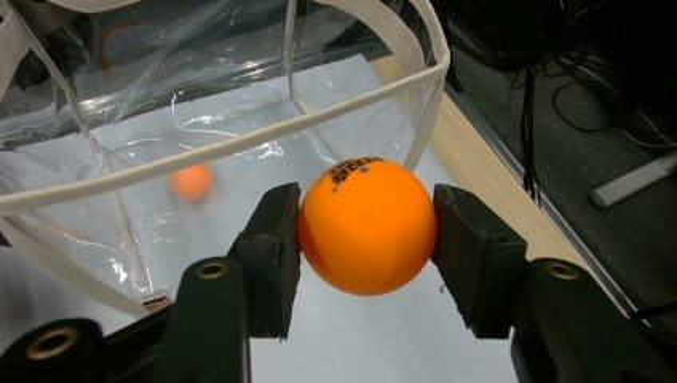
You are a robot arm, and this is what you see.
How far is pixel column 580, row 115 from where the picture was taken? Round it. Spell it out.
one hundred thirty-nine centimetres
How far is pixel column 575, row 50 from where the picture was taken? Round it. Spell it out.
one hundred fifty-seven centimetres
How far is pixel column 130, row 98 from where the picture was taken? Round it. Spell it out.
thirty-five centimetres
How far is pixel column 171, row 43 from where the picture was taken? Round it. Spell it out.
twenty-nine centimetres
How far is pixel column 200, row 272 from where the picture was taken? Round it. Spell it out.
seven centimetres
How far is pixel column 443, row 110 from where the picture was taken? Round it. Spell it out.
fifty centimetres
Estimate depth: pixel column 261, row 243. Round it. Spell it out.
seven centimetres
